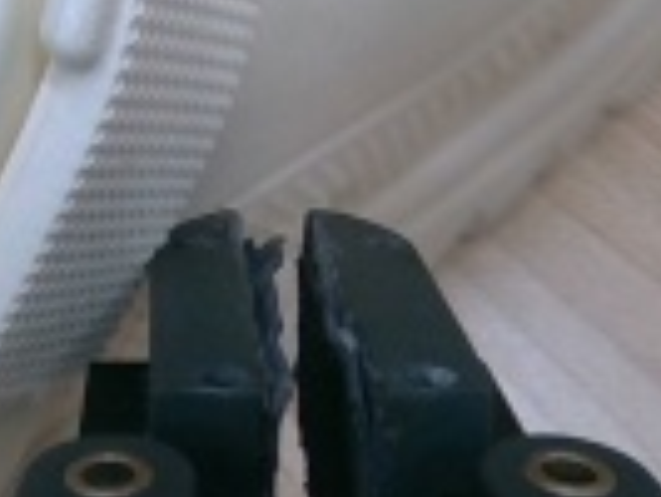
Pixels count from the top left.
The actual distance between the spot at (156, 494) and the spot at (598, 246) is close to 11.1 cm.
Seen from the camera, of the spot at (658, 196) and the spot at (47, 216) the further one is the spot at (658, 196).
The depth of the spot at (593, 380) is 15.6 cm.
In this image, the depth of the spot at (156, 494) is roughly 6.6 cm.
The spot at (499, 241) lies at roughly 16.5 cm from the camera.
